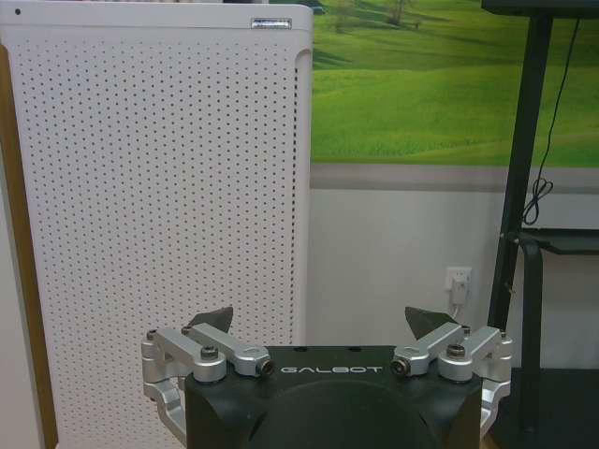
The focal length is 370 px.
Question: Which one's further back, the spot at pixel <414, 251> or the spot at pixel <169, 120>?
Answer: The spot at pixel <414, 251> is further away.

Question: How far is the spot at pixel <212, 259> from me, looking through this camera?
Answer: Roughly 28.5 inches.

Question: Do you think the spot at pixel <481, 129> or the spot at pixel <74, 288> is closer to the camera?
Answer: Pretty sure it's the spot at pixel <74, 288>.

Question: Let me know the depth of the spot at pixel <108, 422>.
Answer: Maybe 32.1 inches.

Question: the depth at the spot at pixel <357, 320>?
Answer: That's 51.2 inches.

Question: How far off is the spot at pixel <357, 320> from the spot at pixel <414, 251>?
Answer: About 12.4 inches apart.

